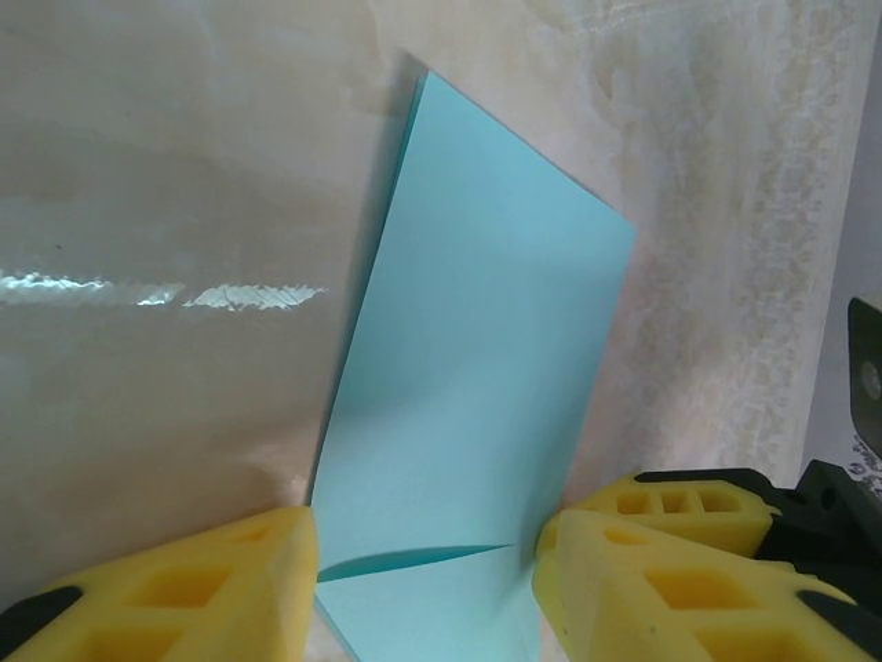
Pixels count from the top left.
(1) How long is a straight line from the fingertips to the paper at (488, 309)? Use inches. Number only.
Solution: 2.1
